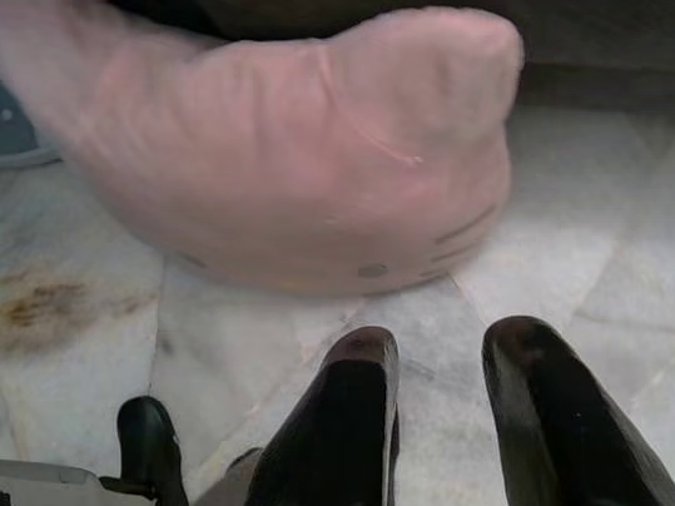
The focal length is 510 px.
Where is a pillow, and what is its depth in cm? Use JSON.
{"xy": [301, 139], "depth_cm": 36.7}
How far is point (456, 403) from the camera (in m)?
0.61
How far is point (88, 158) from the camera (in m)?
0.41
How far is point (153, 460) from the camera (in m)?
0.62
